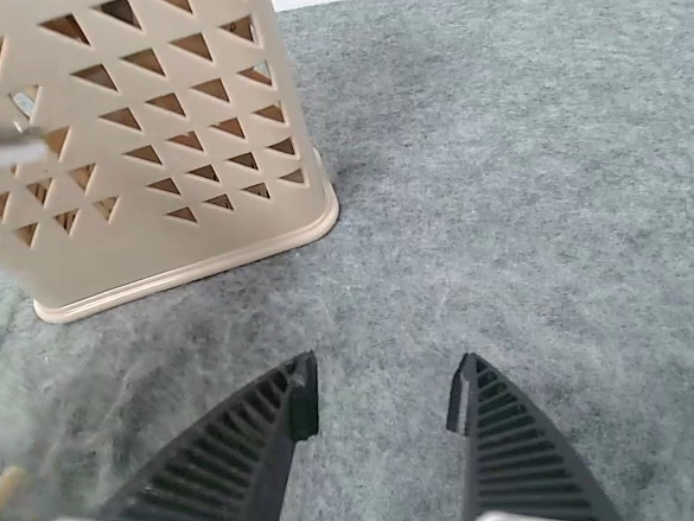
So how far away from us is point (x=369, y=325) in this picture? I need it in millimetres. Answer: Around 208 millimetres.
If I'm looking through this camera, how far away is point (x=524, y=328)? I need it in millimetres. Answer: Depth: 193 millimetres.
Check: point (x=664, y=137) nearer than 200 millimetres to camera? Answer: No
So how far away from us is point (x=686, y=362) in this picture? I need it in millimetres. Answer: Somewhere near 173 millimetres.
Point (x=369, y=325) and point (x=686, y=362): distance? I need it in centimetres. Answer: Close to 10.8 centimetres.
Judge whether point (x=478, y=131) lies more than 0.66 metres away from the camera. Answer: No
